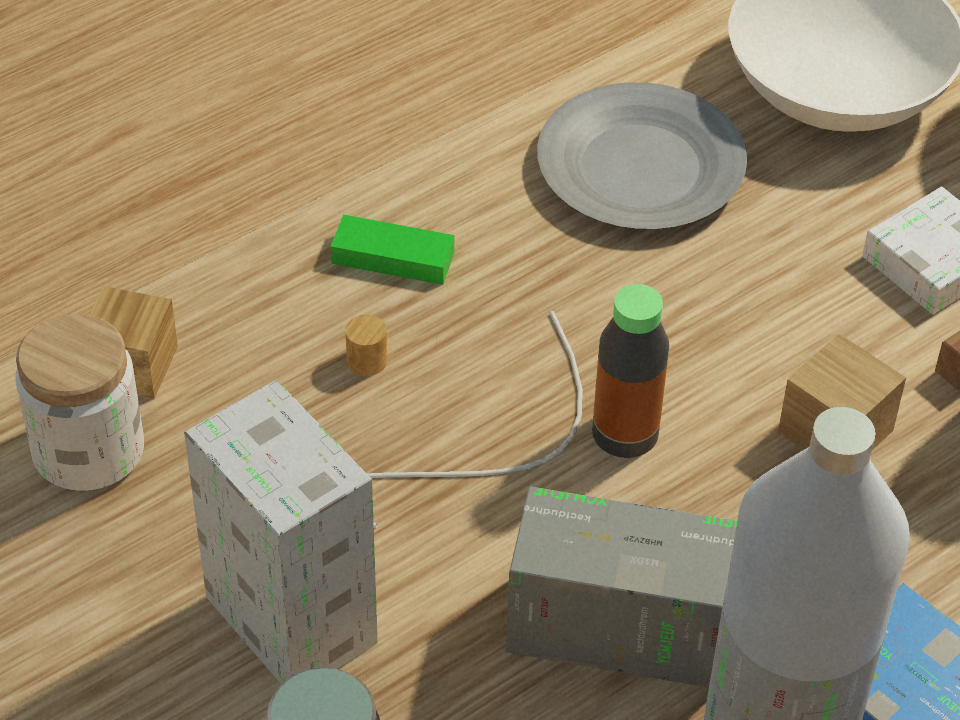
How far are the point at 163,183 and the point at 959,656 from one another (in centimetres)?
140.3

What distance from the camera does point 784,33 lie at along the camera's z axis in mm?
1740

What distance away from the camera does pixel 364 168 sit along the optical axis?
8.383 ft

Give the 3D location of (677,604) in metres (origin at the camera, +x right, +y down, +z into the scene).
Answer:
(0.114, 0.142, 1.312)

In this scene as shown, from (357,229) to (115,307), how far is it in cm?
19.0

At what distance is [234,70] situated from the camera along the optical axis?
8.722ft

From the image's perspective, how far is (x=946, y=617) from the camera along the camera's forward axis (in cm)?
136.2

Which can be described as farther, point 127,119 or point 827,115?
point 127,119

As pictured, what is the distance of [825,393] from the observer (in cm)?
145.3

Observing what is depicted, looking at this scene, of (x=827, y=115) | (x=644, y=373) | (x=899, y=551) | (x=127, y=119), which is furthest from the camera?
(x=127, y=119)

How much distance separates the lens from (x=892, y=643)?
134.9 centimetres

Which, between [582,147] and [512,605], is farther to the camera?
[582,147]

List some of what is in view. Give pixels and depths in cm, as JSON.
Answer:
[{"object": "bottle", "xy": [810, 582], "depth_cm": 113.3}]

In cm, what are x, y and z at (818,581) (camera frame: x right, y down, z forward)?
(16.9, 11.1, 113.2)

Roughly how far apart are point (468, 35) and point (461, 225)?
1.12 metres

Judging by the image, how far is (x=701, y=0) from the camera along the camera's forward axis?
2753 millimetres

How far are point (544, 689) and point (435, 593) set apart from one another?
96 millimetres

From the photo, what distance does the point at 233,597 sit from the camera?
1.36 meters
